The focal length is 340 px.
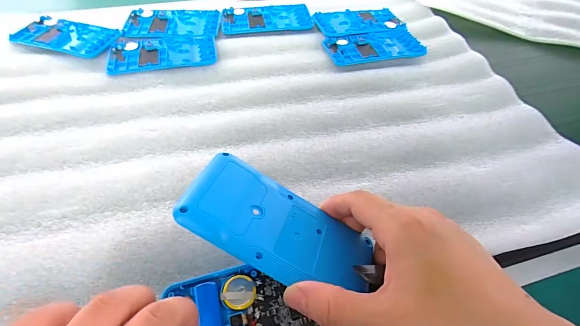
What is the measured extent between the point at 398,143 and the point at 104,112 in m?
0.283

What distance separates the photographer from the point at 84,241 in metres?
0.237

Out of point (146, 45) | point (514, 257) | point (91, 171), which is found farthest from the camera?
point (146, 45)

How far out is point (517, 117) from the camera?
1.110 ft

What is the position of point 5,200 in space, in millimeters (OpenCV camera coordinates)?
(-217, 28, 256)

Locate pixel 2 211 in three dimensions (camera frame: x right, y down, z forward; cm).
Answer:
(-21.5, 3.6, 25.0)

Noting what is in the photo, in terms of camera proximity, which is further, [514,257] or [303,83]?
[303,83]

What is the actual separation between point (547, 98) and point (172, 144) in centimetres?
41.5

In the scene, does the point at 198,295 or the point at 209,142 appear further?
the point at 209,142

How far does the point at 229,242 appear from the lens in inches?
7.09

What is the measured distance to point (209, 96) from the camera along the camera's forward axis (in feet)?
1.137

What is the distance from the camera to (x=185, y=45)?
39.4cm

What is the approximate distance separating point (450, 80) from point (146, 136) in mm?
329

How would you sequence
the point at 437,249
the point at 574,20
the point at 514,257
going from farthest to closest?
the point at 574,20
the point at 514,257
the point at 437,249

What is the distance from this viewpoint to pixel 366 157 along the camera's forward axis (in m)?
0.304

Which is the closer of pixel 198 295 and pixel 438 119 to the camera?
pixel 198 295

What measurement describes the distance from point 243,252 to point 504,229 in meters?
0.210

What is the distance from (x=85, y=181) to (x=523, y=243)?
1.131 ft

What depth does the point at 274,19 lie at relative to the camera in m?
0.442

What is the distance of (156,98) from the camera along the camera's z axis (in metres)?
0.342

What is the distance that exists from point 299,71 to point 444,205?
0.697 ft

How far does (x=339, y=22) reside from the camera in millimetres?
442

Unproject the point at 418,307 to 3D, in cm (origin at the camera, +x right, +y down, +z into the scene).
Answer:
(5.8, 6.5, 15.1)
